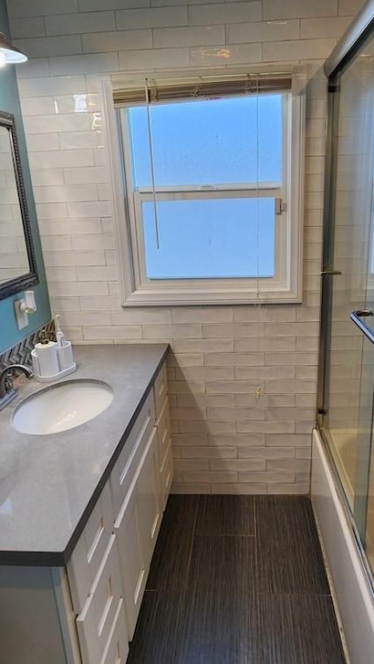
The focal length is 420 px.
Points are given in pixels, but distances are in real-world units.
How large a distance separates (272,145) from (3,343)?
1423 mm

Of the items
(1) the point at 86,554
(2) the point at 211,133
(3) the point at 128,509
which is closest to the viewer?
(1) the point at 86,554

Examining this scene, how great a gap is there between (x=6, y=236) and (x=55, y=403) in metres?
0.72

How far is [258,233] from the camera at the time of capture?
6.38 ft

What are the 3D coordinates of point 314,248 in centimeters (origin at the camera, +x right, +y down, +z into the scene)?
(59, -39, 189)

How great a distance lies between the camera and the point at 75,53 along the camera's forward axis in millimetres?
1786

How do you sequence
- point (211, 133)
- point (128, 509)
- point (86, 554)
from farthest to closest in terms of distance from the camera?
point (211, 133)
point (128, 509)
point (86, 554)

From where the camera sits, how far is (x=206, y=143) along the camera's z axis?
1.86 m

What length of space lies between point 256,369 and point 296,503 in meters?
0.77

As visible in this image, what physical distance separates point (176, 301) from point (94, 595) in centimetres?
121

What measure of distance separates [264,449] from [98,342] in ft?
3.37

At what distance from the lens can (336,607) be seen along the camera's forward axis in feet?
5.43

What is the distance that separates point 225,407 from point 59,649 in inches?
49.6

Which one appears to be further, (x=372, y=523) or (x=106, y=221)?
(x=106, y=221)

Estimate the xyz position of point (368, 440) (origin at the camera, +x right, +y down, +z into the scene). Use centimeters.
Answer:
(72, 43, 163)

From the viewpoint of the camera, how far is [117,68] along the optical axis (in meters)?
1.78

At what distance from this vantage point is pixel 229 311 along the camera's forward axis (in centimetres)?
202

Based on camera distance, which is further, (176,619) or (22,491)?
(176,619)

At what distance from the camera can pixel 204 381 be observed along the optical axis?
214 centimetres

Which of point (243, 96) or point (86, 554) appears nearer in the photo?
point (86, 554)

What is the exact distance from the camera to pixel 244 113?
5.88 ft

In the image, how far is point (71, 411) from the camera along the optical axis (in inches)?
69.2

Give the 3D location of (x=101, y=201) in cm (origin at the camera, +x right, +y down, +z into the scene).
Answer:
(-39, -61, 196)
